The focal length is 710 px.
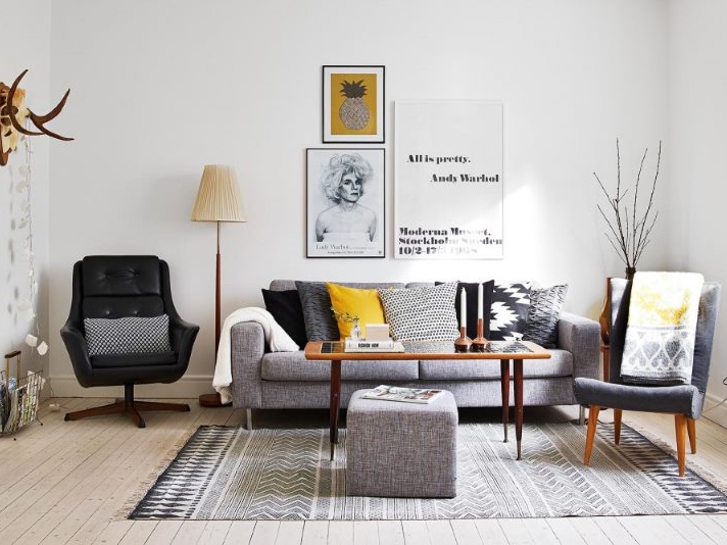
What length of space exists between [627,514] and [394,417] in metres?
0.96

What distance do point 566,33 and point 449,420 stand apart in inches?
123

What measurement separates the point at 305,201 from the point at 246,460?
6.45 feet

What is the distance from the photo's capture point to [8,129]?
4092mm

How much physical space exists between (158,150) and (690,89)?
349cm

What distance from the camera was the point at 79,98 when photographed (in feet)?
15.6

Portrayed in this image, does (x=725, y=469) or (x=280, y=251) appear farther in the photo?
(x=280, y=251)

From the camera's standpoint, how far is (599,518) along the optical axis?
264cm

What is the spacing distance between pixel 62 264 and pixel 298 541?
10.2 feet

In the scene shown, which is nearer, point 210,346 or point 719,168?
point 719,168

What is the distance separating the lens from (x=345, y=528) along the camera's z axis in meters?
2.56

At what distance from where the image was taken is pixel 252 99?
4767mm

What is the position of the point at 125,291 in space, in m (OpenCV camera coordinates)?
(-1.50, 0.12, 4.48)

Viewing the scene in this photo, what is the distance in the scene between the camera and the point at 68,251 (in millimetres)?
4790

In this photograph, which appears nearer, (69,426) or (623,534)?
(623,534)

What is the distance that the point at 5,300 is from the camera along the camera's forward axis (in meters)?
4.18

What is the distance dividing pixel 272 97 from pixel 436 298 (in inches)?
70.5

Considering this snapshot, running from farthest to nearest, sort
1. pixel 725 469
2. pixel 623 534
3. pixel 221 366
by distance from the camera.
pixel 221 366 → pixel 725 469 → pixel 623 534

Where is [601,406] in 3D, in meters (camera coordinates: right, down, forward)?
(1.11, 0.62, 3.26)

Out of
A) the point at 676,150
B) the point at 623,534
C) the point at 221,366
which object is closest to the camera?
the point at 623,534

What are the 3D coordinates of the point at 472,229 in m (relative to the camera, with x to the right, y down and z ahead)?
(0.74, -0.29, 4.77)

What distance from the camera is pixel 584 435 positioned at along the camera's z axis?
12.5ft

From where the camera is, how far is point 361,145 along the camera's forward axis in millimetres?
4767
